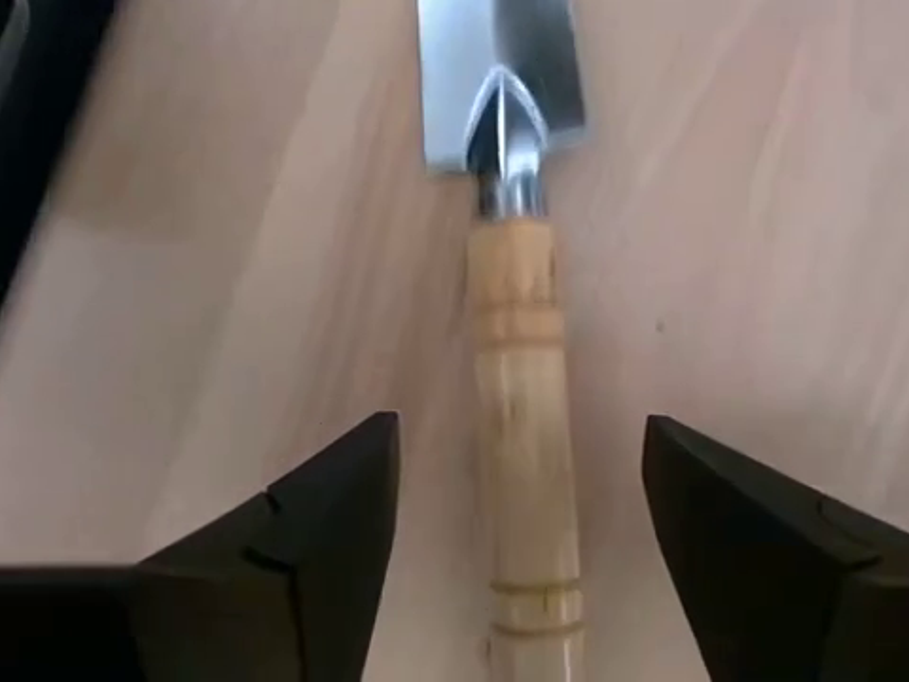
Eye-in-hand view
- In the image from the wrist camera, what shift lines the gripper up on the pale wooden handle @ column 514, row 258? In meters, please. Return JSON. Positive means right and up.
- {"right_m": -0.003, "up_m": 0.030}
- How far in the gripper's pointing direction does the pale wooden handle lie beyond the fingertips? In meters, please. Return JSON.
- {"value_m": 0.015}
